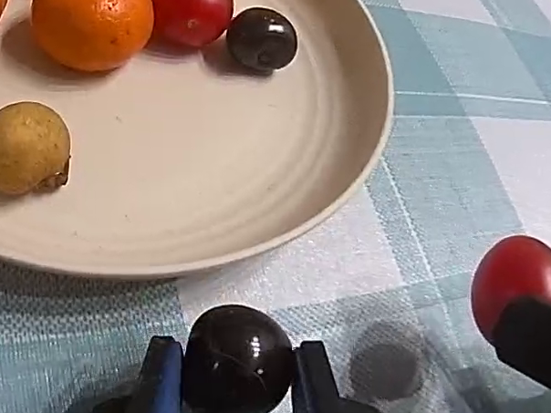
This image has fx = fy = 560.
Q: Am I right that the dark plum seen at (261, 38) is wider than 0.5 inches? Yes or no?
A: Yes.
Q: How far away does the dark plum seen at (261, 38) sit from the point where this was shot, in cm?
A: The camera is separated from the dark plum seen at (261, 38) by 19.2 centimetres.
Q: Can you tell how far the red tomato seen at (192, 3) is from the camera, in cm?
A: Seen from the camera, the red tomato seen at (192, 3) lies at a depth of 18.4 centimetres.
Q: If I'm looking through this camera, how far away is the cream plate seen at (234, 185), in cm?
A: The camera is separated from the cream plate seen at (234, 185) by 17.8 centimetres.
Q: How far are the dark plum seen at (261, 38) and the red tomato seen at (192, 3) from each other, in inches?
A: The distance separating the dark plum seen at (261, 38) and the red tomato seen at (192, 3) is roughly 1.1 inches.
